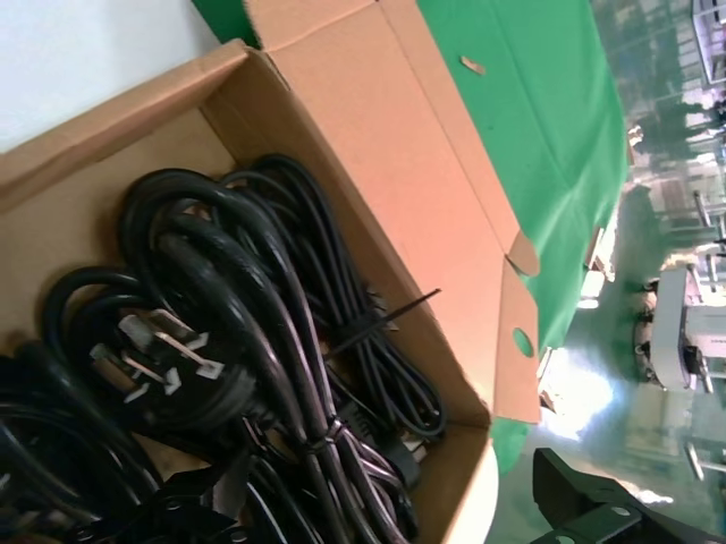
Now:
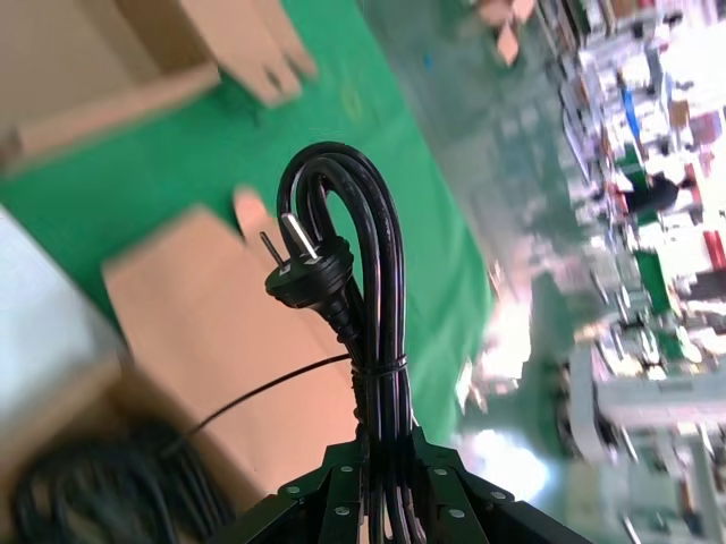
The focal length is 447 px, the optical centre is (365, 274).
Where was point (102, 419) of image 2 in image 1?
[215, 159]
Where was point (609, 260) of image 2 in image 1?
[718, 181]
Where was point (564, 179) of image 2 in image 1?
[680, 81]
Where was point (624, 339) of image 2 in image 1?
[720, 269]
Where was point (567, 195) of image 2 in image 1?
[680, 101]
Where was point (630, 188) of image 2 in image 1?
out of view
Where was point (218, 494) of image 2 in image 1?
[356, 275]
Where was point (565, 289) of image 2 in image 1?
[658, 210]
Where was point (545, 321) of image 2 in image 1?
[634, 239]
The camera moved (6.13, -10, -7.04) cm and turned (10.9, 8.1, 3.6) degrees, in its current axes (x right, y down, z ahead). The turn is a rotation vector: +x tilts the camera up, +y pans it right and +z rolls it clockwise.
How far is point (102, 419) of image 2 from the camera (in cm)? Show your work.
Same point in image 1: (215, 159)
Lens distortion: small
With the camera's turn undone = (215, 159) rotated by (-10.9, -8.1, -3.6) degrees = (142, 254)
Shift in y = 254 − 419 = -165 px
Pixels from centre = 254 − 274 = -20 px
Depth = (focal length × move down − pixels from centre × move ahead) / shift = (447 × (-10) − (-20) × (-7.04)) / (-165) = (-4470 − 140.8) / (-165) = -4610.8 / (-165) = 27.9 cm
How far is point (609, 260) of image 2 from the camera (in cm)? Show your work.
Same point in image 1: (718, 181)
Lens distortion: small
With the camera's turn undone = (718, 181) rotated by (-10.9, -8.1, -3.6) degrees = (615, 254)
Shift in x = 615 − 609 = 6 px, too small to triangulate
Estimated depth ≈ 573.7 cm
